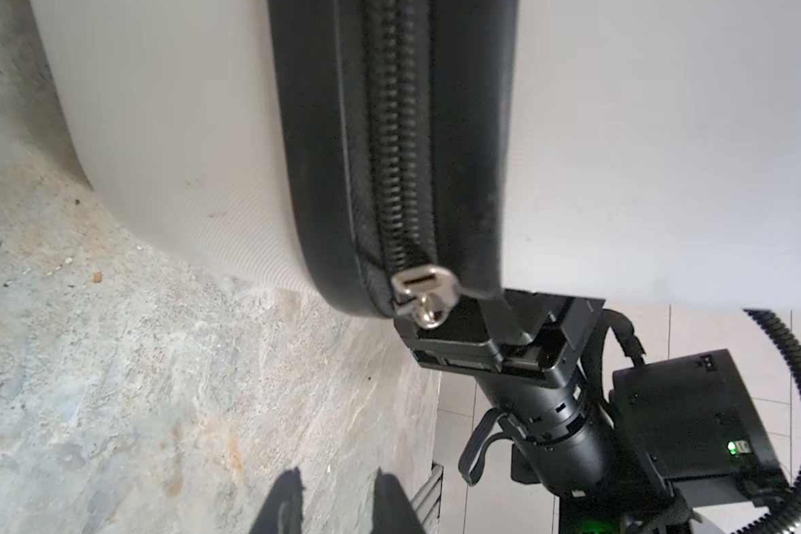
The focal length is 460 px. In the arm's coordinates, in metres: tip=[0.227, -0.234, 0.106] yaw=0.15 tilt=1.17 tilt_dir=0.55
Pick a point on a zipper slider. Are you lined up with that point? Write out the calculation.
Zipper slider: at (422, 293)
Where the gripper would land if it went straight down: (31, 404)
Offset right in the picture ~ 0.010 m
Offset up in the picture ~ 0.039 m
Picture right, in the arm's axes = (cos(yaw), sin(yaw)) = (cos(0.15), sin(0.15)) = (0.989, 0.149)
Picture up, in the arm's axes = (-sin(yaw), cos(yaw)) = (-0.149, 0.989)
Move = offset right * picture right + offset up * picture up = 0.010 * (0.989, 0.149) + 0.039 * (-0.149, 0.989) = (0.004, 0.040) m
Goal = tip + move = (0.227, -0.234) + (0.004, 0.040) = (0.231, -0.194) m
Length of the move = sqrt(0.004**2 + 0.040**2) = 0.040 m
Lined up (within 0.02 m)? 0.040 >= 0.02, so no
